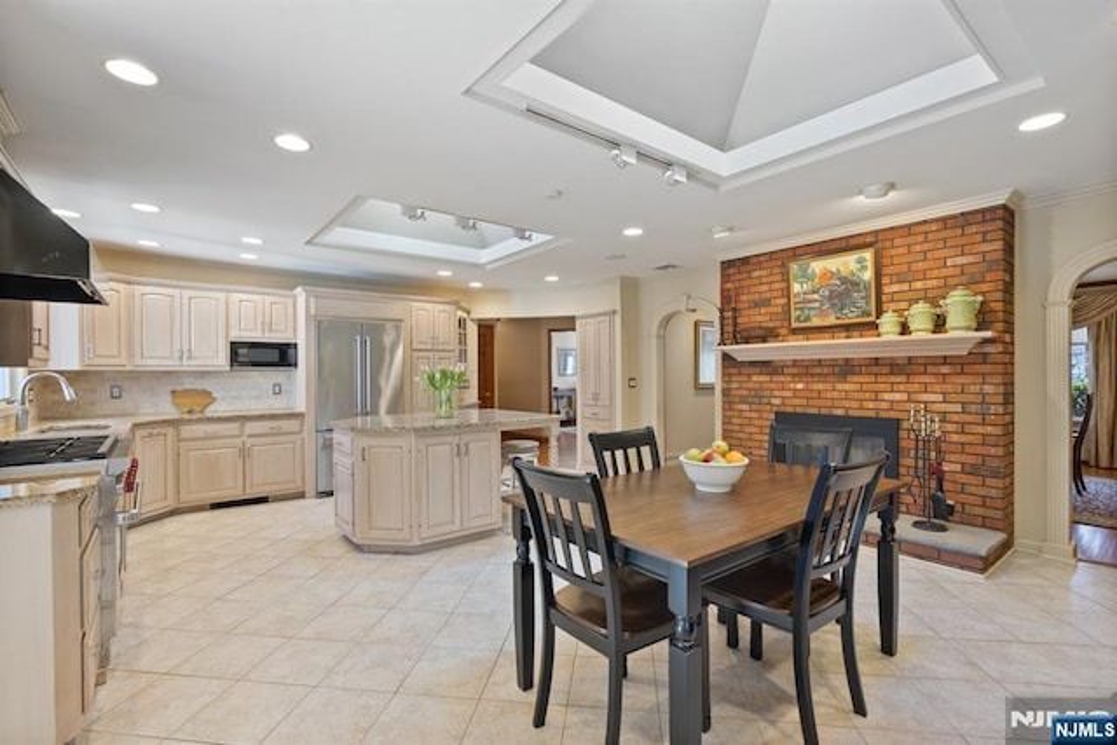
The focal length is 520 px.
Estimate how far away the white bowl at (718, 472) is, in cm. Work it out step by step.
Edge pixels: (679, 460), (748, 464)
Actual span ≈ 28.9 cm
Span in the image = √((748 - 679)² + (464 - 460)²) = 69 px
Distance from the camera = focal length × actual span / span in the image = 520 × 28.9 / 69 = 217.8 cm
